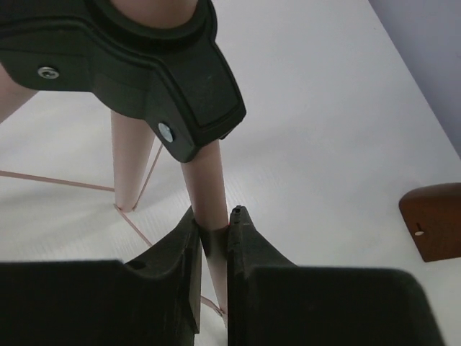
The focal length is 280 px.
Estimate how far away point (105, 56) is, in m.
0.080
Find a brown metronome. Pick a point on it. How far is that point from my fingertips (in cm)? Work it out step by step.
Where the fingertips would meet: at (220, 212), depth ≈ 14.9 cm
Brown metronome: at (429, 208), depth ≈ 42.3 cm
Forward = object depth − fingertip depth = 42.3 − 14.9 = 27.4 cm
Right of the fingertips ≈ 30.6 cm
Down from the fingertips ≈ 3.0 cm
Total distance = √(forward² + right² + down²) = √(27.4² + 30.6² + 3.0²) = 41.2 cm
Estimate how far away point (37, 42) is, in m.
0.079
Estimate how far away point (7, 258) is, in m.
0.258
